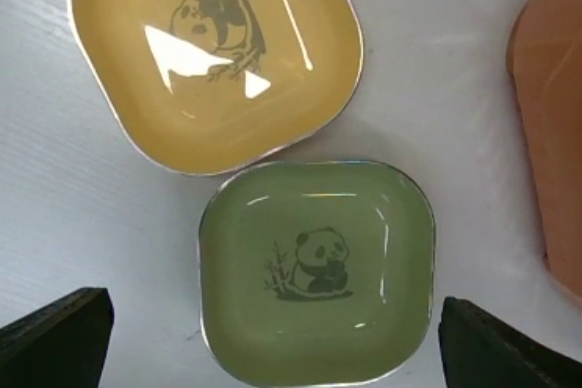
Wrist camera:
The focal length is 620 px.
**the green panda plate at (315,251) how wide**
It's about 5.7 inches across.

**camera to the yellow plate at (218,28) distance pls**
Roughly 14.2 inches from the viewpoint.

